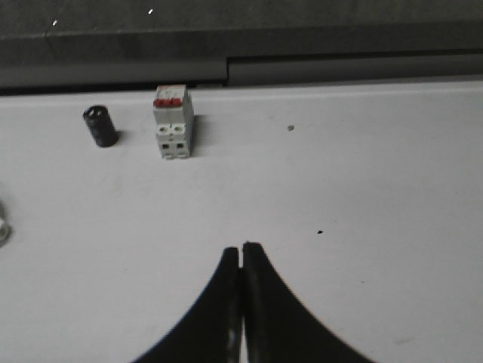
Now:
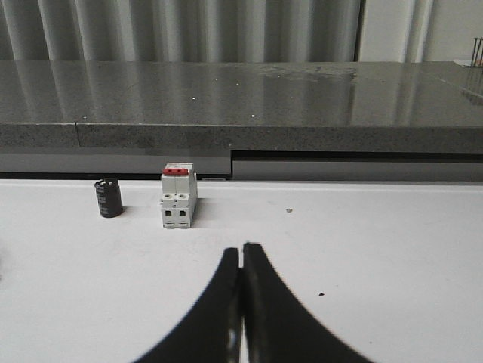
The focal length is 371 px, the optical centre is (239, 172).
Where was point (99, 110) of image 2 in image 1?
[68, 8]
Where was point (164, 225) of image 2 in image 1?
[163, 157]
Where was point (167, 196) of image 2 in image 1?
[162, 129]
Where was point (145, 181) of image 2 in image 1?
[135, 94]
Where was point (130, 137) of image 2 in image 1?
[110, 47]
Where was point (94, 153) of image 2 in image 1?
[73, 64]
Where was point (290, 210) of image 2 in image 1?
[292, 128]
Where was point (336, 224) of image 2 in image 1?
[340, 144]
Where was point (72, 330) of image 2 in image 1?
[93, 282]
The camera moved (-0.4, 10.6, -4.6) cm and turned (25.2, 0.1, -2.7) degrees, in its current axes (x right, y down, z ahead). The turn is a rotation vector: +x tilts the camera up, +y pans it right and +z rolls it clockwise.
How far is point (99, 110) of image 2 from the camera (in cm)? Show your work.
Same point in image 1: (68, 8)
Lens distortion: small
With the camera's turn undone = (68, 8) rotated by (-25.2, -0.1, 2.7) degrees = (86, 174)
Parallax in y = 174 - 110 = 64 px
Pixels from centre = 174 - 172 = 2 px
Depth = (focal length * move down - pixels from centre * move ahead) / parallax = (371 * 10.6 - 2 * (-4.6)) / 64 = (3932.6 - (-9.2)) / 64 = 3941.8 / 64 = 61.6 cm
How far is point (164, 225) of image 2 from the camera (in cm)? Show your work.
Same point in image 1: (163, 157)
Lens distortion: small
With the camera's turn undone = (163, 157) rotated by (-25.2, -0.1, 2.7) degrees = (153, 324)
Parallax in y = 324 - 225 = 99 px
Pixels from centre = 324 - 172 = 152 px
Depth = (focal length * move down - pixels from centre * move ahead) / parallax = (371 * 10.6 - 152 * (-4.6)) / 99 = (3932.6 - (-699.2)) / 99 = 4631.8 / 99 = 46.8 cm
